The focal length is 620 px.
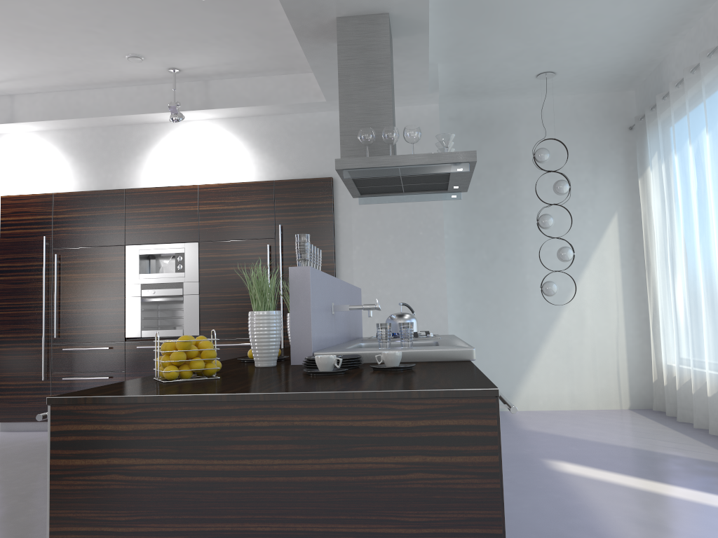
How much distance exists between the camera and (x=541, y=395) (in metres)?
6.79

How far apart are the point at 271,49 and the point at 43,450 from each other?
13.4 feet

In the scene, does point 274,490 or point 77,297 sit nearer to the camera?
point 274,490

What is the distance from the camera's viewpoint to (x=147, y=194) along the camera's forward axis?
6489 millimetres

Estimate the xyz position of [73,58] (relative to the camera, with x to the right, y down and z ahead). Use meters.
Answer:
(-2.60, -1.92, 5.65)

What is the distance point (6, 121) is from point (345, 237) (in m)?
3.74

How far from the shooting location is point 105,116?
6.35 metres

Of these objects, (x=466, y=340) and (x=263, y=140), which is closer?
(x=263, y=140)

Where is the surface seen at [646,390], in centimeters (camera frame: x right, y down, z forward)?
(309, 131, 667)

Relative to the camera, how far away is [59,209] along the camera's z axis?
6586 mm

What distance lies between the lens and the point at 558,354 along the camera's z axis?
6.80m

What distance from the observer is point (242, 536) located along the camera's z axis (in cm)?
170

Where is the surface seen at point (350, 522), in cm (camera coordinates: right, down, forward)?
(-2, 68, 167)

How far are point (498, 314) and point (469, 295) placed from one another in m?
0.38

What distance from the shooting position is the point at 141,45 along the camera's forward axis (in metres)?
5.44

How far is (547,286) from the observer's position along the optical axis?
20.2 ft

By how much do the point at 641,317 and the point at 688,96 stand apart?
2473 mm

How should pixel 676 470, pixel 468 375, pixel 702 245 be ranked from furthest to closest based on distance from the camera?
pixel 702 245
pixel 676 470
pixel 468 375

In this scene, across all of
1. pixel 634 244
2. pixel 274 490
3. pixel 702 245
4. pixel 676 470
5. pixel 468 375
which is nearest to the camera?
pixel 274 490

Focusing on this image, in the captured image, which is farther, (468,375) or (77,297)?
(77,297)

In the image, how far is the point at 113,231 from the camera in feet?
21.3

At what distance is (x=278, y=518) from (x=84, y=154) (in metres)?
5.99

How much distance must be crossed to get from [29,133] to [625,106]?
656 cm
